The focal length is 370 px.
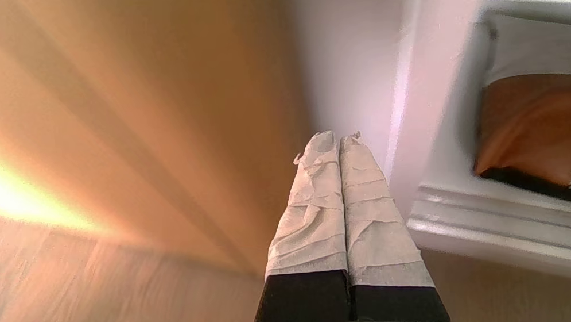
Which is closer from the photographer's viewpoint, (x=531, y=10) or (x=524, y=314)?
(x=524, y=314)

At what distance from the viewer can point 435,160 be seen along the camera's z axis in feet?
2.581

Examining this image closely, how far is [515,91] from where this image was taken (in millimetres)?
698

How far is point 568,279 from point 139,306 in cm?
87.7

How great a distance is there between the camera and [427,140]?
45.3 centimetres

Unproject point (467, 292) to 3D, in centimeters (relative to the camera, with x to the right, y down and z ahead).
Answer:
(36.2, 26.1, 72.5)

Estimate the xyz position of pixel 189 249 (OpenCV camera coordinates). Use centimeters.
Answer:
(-20.0, 18.4, 78.5)

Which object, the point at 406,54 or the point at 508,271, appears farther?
the point at 508,271

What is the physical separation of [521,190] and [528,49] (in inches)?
12.07

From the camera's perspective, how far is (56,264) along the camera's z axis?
34.89 inches

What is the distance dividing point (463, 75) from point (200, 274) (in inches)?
29.55

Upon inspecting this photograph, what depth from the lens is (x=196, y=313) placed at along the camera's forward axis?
783mm

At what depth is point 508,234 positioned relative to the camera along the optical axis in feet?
2.285

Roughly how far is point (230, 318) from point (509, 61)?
0.794 metres

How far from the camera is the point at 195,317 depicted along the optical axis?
2.557 feet

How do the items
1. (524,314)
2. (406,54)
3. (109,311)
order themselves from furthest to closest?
1. (109,311)
2. (524,314)
3. (406,54)

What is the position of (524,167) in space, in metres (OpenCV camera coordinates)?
(0.433, 0.011, 0.660)

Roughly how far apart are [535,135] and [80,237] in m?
1.002

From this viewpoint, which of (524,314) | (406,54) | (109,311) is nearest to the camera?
(406,54)

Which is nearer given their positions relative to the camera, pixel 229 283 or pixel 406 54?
pixel 406 54

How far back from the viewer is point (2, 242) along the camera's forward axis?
0.936m

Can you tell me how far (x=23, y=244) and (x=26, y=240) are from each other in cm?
1.1

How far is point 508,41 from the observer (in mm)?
809
